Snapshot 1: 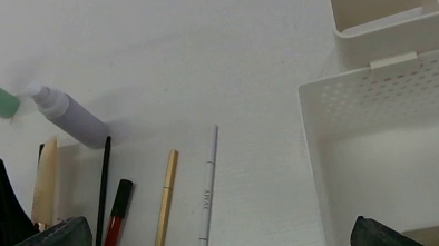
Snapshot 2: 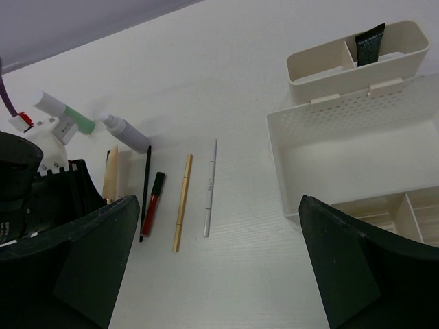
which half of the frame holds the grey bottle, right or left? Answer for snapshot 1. left
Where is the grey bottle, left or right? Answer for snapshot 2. left
